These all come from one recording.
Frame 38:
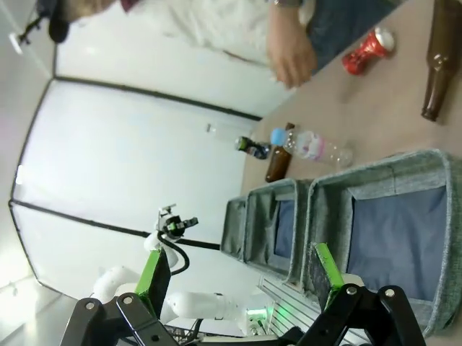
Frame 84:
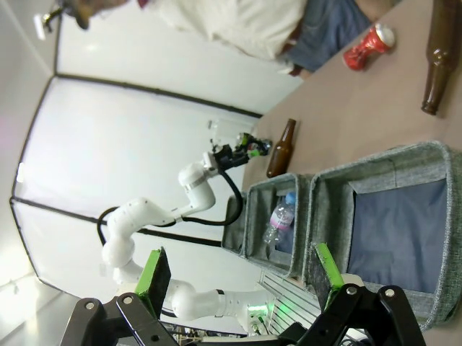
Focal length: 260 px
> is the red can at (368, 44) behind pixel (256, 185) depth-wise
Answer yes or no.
No
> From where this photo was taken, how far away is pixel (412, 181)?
0.323 meters
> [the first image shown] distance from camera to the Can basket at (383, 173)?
0.356 meters
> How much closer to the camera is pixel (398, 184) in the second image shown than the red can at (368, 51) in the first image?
0.061 meters
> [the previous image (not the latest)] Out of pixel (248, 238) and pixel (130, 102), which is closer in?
Pixel (248, 238)
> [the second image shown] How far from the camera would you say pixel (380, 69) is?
0.433 meters
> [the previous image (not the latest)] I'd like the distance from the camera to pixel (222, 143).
1.687 meters
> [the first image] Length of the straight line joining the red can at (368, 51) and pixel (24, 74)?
1.699 meters
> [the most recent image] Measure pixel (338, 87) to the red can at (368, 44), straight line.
0.171 meters
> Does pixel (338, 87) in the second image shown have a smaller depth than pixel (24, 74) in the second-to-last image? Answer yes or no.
Yes
